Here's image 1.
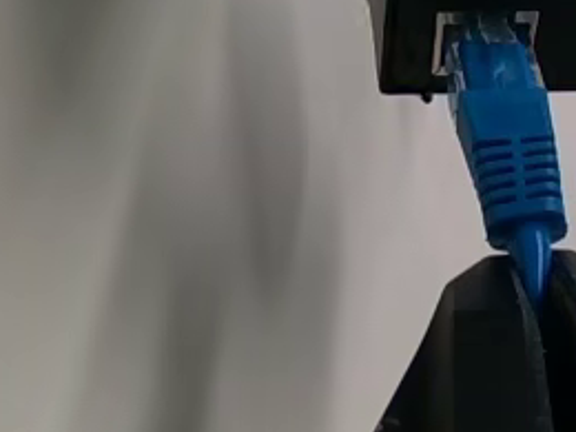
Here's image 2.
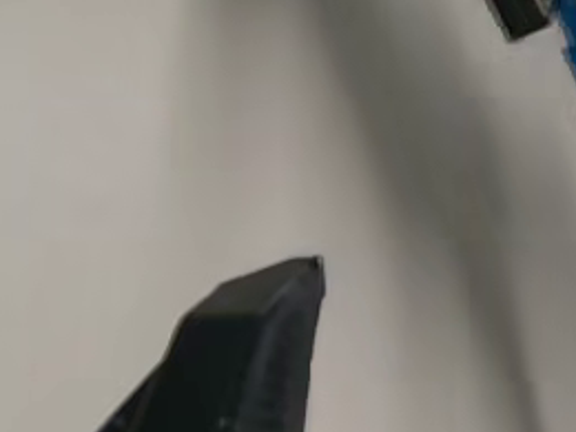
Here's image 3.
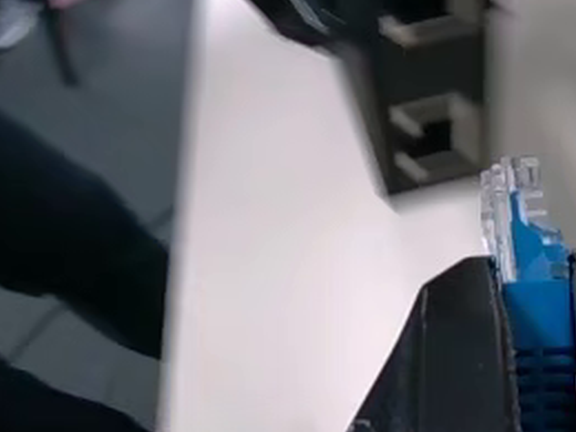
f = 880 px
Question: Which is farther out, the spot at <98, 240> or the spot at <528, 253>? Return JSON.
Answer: {"result": "spot at <98, 240>"}

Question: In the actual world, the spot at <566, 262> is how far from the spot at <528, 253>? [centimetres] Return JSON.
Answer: {"result_cm": 0.4}

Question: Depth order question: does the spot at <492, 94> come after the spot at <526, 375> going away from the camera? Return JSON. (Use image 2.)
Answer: {"result": true}

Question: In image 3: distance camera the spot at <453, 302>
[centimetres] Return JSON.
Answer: {"result_cm": 7.8}

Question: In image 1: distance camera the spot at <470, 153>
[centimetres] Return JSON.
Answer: {"result_cm": 10.6}

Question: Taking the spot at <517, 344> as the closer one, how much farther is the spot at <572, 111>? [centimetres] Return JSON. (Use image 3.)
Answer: {"result_cm": 15.4}

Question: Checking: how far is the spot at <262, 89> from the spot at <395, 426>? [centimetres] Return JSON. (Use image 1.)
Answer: {"result_cm": 16.7}

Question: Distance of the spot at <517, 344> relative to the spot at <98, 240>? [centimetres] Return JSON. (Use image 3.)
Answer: {"result_cm": 91.5}

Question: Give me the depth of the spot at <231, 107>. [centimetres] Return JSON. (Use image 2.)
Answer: {"result_cm": 20.0}

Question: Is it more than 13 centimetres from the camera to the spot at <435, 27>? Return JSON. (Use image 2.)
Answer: {"result": true}

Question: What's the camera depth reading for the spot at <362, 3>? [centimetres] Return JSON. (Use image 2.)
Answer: {"result_cm": 23.5}

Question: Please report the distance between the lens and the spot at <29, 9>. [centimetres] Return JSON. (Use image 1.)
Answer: {"result_cm": 18.6}

